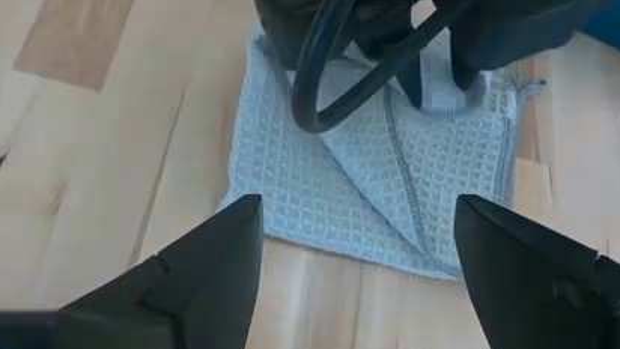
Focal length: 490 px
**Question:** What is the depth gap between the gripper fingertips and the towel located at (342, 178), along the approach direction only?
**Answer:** 17 centimeters along the approach axis.

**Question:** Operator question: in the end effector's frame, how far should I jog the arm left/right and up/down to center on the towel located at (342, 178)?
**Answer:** Move the gripper 1 centimeter to the right and 8 centimeters down.

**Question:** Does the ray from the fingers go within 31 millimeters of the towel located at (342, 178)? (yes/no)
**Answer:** no

